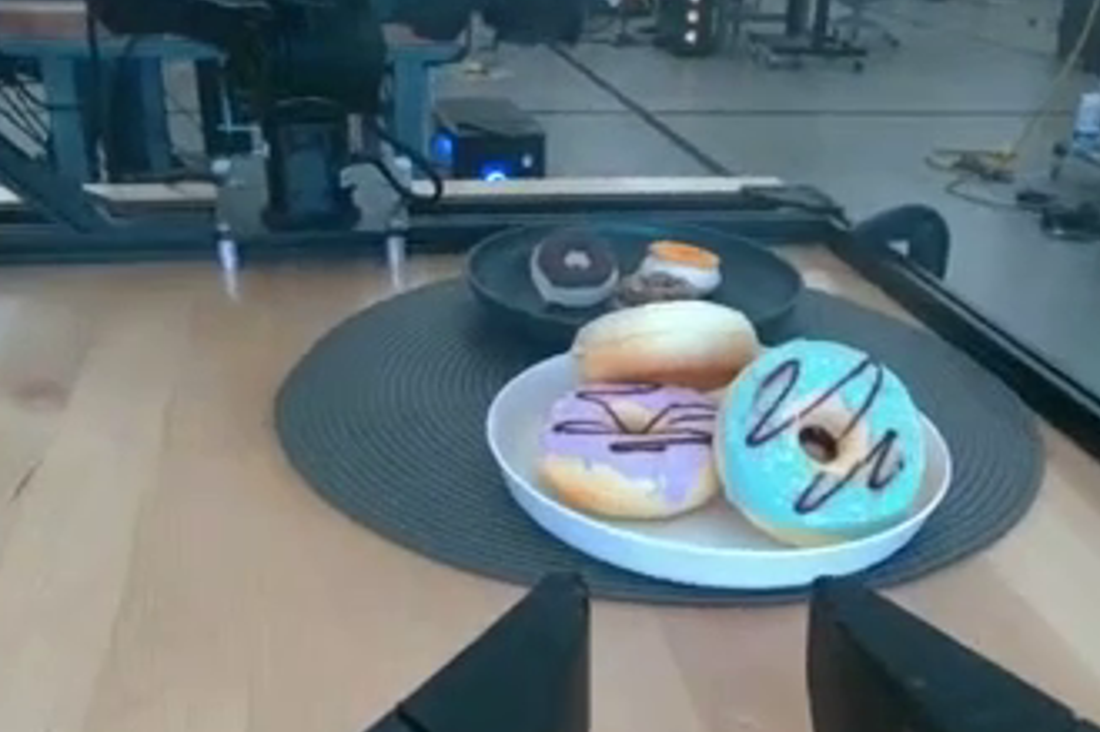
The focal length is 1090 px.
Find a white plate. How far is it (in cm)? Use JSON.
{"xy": [707, 553], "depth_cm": 38.5}
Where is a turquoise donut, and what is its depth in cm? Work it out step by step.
Location: (810, 396)
Endpoints: (720, 437), (924, 437)
Apparent span = 924 − 720 = 204 px
Actual span ≈ 8.0 cm
Depth = focal length × actual span / apparent span = 1090 × 8.0 / 204 = 42.7 cm
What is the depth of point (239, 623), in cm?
37.3
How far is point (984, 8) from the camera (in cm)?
473.7
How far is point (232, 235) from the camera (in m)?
0.681
